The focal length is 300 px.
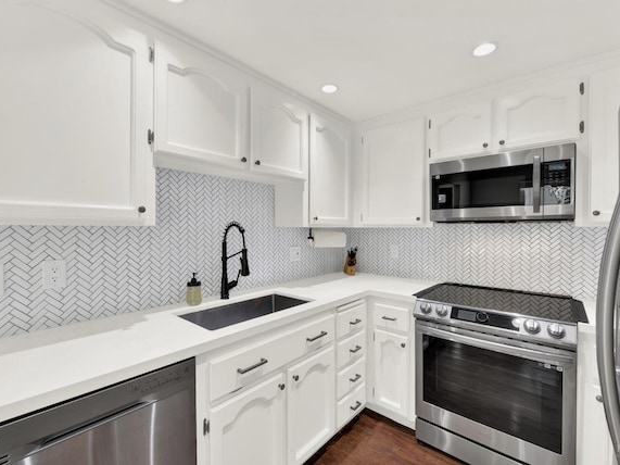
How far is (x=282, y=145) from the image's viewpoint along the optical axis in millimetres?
1887

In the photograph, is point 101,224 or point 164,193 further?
point 164,193

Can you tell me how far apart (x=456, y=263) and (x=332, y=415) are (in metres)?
1.44

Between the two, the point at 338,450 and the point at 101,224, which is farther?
the point at 338,450

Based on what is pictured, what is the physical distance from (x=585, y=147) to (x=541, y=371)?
1.21 m

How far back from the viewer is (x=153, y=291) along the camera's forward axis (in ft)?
5.24

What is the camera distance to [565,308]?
1684mm

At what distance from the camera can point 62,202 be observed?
3.45ft

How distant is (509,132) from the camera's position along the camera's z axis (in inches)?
73.0

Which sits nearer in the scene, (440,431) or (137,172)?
(137,172)

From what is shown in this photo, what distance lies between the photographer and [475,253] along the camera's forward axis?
7.43 ft

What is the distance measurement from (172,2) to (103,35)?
0.29m

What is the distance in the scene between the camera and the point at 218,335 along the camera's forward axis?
1.20 meters

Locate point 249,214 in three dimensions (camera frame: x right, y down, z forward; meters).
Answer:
(-0.43, -0.12, 2.08)

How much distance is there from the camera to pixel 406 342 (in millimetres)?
1946

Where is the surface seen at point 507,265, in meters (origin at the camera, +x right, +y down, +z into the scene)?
(1.40, 0.24, 2.13)

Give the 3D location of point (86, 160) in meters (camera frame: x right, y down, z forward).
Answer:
(-0.83, -0.27, 1.11)

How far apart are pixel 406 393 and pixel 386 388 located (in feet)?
0.49

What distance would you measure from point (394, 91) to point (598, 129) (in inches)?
43.9

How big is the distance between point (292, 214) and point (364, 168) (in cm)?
80

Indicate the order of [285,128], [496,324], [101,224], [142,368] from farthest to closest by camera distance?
[285,128], [496,324], [101,224], [142,368]

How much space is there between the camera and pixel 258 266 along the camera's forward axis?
214 cm

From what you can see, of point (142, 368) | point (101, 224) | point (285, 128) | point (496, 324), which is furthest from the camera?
point (285, 128)
